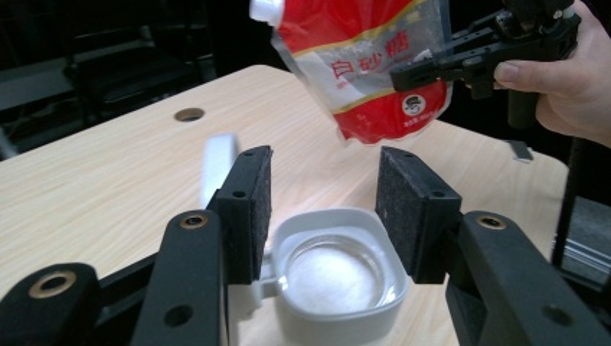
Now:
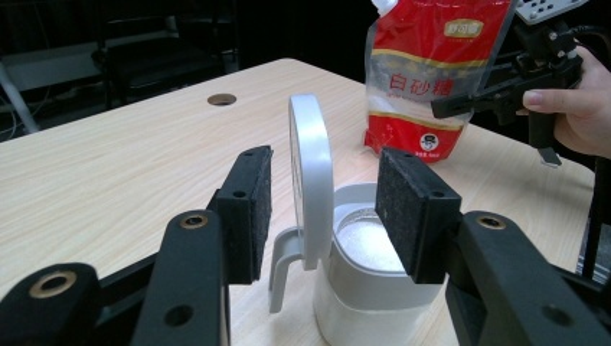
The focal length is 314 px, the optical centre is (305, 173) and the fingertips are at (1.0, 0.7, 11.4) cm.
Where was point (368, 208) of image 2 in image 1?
[323, 234]
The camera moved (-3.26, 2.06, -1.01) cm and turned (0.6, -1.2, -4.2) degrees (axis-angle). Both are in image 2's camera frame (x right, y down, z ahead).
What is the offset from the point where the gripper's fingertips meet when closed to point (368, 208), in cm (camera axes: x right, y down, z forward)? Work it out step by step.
Same point in image 1: (323, 234)
Lens distortion: small
Corrected for the turn = (323, 234) rotated by (-0.6, 1.2, 4.2) degrees = (325, 239)
Parallax in x = 325 - 368 = -43 px
Pixels from centre = 325 - 305 = 20 px
Depth = (focal length * move right - pixels from centre * move ahead) / parallax = (314 * (-3.26) - 20 * (-1.01)) / (-43) = (-1023.64 - (-20.2)) / (-43) = -1003.44 / (-43) = 23.3 cm
Right of the camera = (x - centre x) * depth / focal length = (368 - 305) * 23.3 / 314 = 4.7 cm
Down from the camera = (y - centre y) * depth / focal length = (208 - 173) * 23.3 / 314 = 2.6 cm
Offset = (right, down, depth) - fingertips = (4.7, 2.6, 23.3) - (1.0, 0.7, 11.4) = (3.7, 1.9, 11.9) cm
Between the fingers? no
